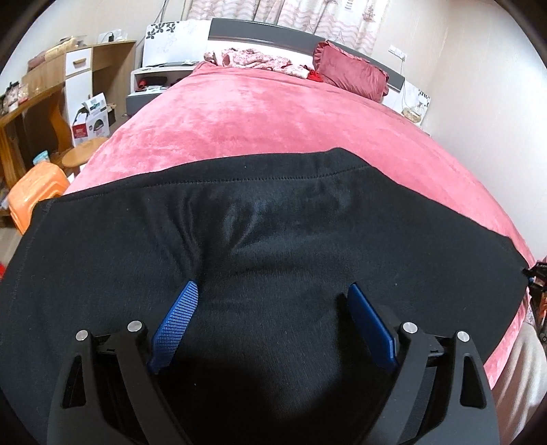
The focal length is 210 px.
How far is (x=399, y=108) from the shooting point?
1.69 meters

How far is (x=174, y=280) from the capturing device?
0.11 metres

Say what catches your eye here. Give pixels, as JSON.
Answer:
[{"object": "headboard", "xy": [267, 33]}]

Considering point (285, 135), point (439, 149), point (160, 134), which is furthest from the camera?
point (439, 149)

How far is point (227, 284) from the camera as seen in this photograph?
11.2cm

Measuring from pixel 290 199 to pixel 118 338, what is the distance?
13.8cm

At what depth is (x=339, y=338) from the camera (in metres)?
0.10

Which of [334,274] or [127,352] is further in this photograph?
[334,274]

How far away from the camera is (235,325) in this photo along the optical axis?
9.7cm

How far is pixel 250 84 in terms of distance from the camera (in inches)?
21.22

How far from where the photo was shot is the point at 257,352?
0.09m

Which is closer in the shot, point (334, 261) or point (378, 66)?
point (334, 261)

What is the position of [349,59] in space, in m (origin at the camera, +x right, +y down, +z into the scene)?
(0.624, -1.389, 1.247)

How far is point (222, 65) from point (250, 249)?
1.40m

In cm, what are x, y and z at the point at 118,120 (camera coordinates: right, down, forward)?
(-131.9, -91.1, 125.9)

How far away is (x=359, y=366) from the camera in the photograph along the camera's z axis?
8.8 centimetres

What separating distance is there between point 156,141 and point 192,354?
0.815ft

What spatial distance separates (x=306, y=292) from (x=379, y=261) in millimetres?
65
